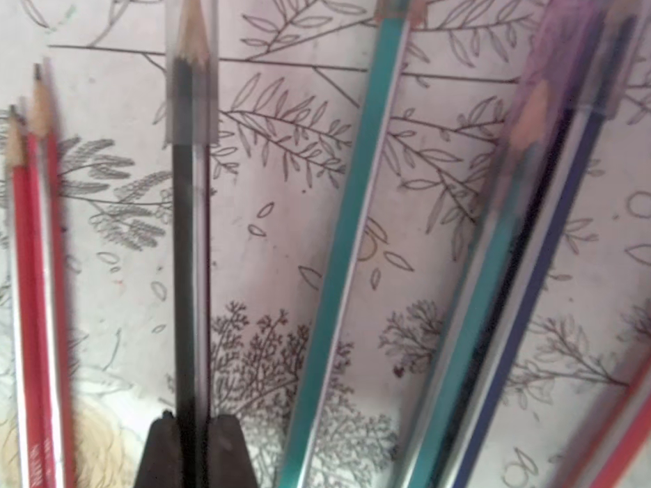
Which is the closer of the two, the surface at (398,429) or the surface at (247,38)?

The surface at (247,38)

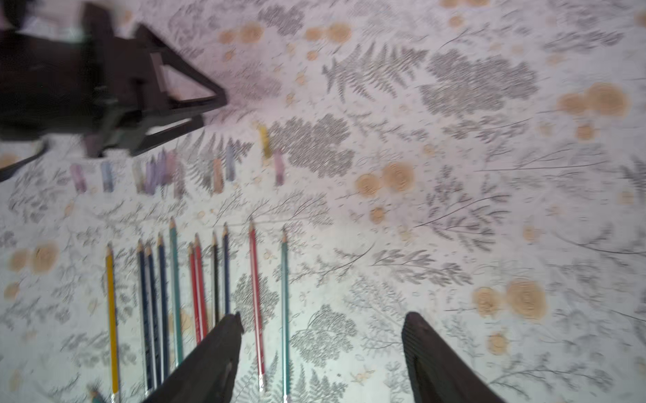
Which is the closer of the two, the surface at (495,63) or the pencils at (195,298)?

The pencils at (195,298)

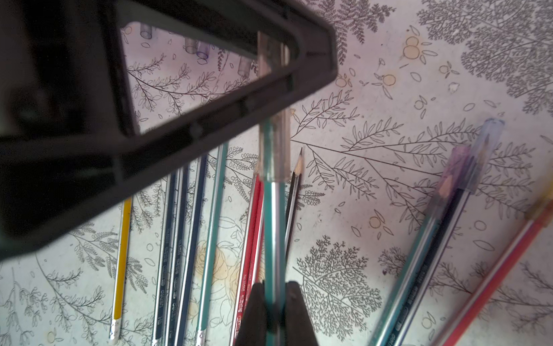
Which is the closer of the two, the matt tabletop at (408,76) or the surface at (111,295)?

The matt tabletop at (408,76)

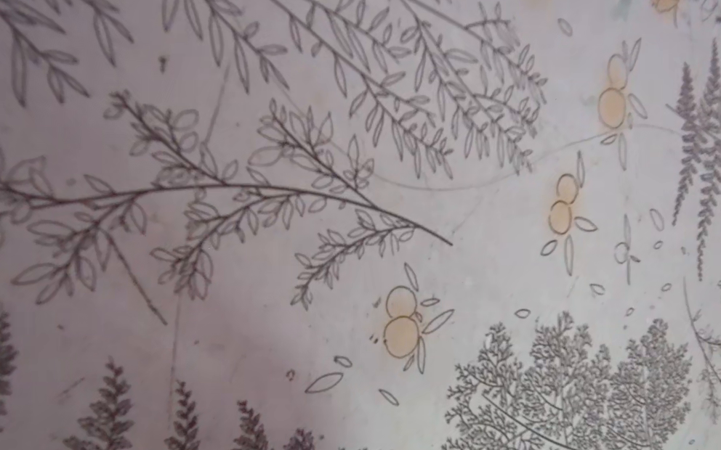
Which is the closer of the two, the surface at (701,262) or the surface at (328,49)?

The surface at (328,49)

